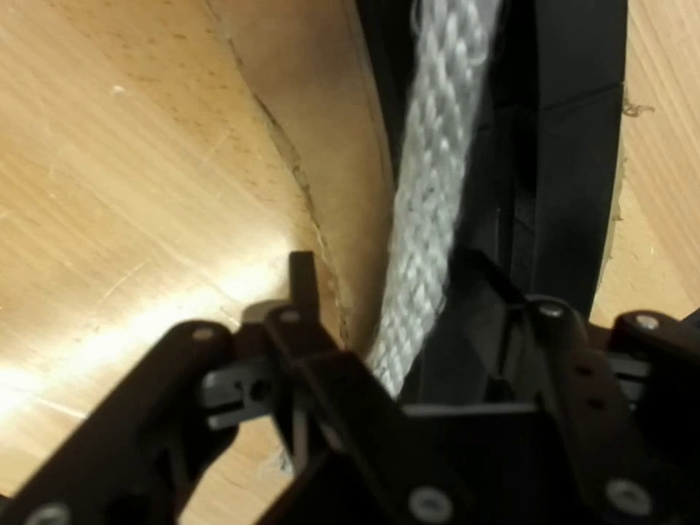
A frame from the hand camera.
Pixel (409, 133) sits 14.5 cm from the camera.
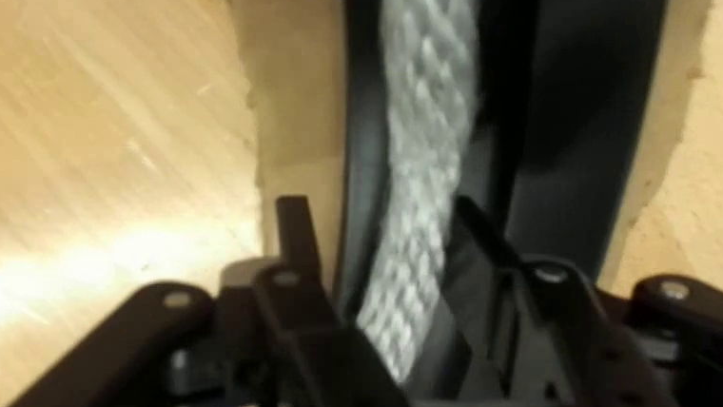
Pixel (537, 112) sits 15.5 cm from the camera.
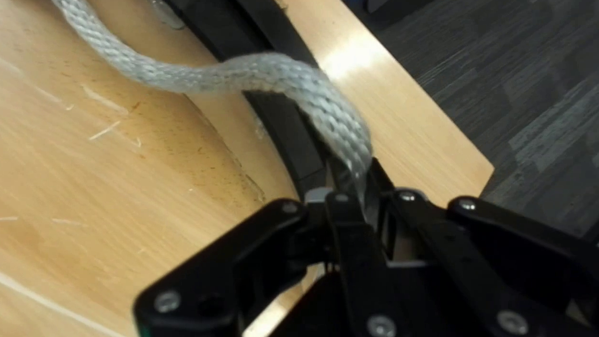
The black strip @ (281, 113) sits 29.0 cm from the camera.
